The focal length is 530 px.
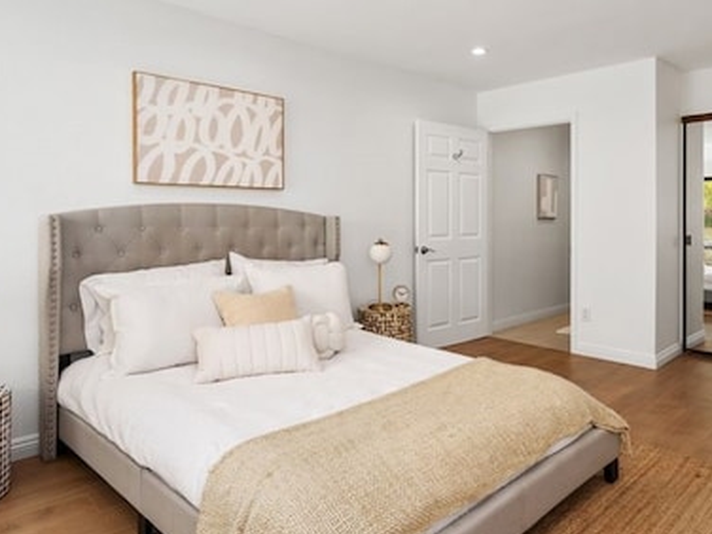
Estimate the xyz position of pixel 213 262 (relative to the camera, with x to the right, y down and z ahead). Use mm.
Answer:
(-843, -44, 3389)

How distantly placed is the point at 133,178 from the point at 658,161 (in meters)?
3.76

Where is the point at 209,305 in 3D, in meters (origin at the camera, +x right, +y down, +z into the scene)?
(-0.72, 0.18, 2.86)

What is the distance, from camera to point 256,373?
8.31 feet

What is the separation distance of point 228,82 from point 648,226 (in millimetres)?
3341

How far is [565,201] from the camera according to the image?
6462 mm

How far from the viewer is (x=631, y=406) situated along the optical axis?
10.9 ft

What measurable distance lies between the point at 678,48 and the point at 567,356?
8.78 feet

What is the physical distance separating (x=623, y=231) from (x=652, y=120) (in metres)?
0.94

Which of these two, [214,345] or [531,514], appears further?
[214,345]

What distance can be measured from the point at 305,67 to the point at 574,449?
10.3 feet

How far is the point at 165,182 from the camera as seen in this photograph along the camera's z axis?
131 inches

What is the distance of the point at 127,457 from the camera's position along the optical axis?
2268 millimetres

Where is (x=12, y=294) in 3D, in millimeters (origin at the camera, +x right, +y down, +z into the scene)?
(-1704, 119, 2979)

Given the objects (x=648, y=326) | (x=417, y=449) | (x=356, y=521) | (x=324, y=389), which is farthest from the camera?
(x=648, y=326)

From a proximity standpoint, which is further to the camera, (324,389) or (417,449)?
(324,389)

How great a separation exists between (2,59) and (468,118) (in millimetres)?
3776

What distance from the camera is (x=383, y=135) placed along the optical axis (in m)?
4.45

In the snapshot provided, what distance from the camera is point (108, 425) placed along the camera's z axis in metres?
2.41

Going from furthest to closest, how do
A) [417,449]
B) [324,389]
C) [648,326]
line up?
[648,326] > [324,389] > [417,449]

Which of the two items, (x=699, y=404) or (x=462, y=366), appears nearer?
(x=462, y=366)

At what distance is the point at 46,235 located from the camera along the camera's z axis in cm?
294

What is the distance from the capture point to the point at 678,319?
439 cm
